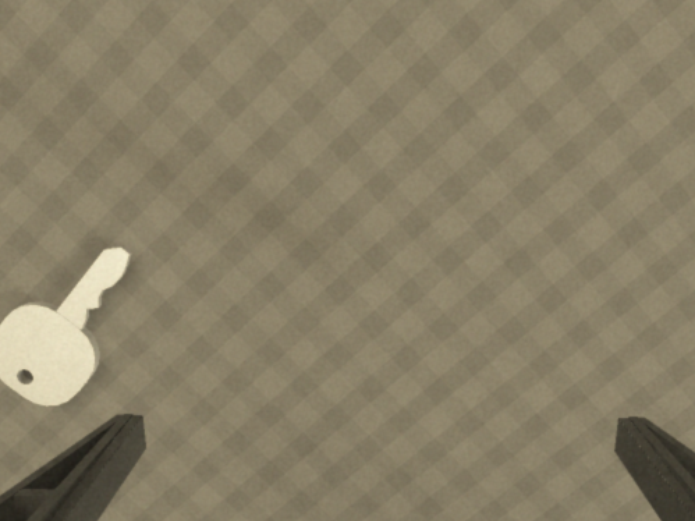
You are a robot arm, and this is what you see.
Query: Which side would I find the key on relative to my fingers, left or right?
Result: Left for the key.
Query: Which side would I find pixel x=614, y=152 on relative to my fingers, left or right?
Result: Right for pixel x=614, y=152.
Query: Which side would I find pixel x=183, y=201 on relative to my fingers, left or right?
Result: Left for pixel x=183, y=201.
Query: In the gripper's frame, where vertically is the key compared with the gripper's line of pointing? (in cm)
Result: Go 0.9 cm up.
